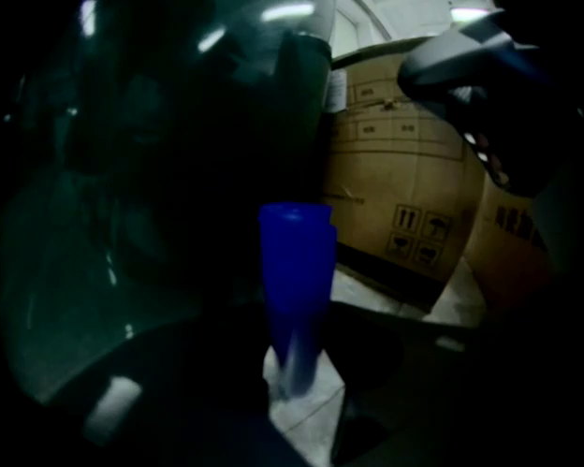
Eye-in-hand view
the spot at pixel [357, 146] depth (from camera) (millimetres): 220
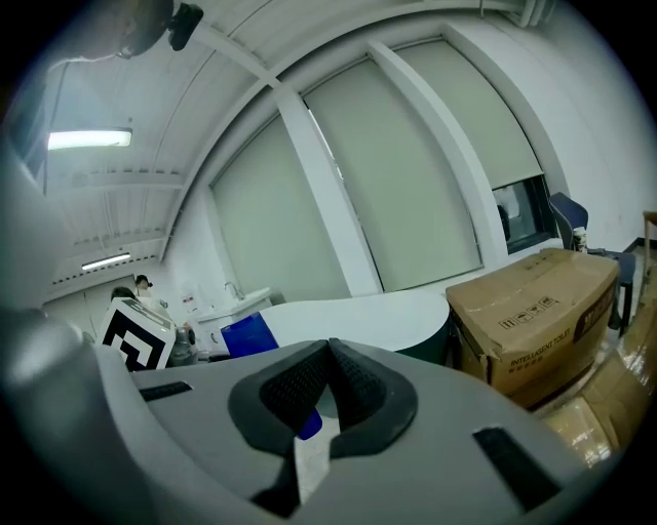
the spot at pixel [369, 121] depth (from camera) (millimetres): 939
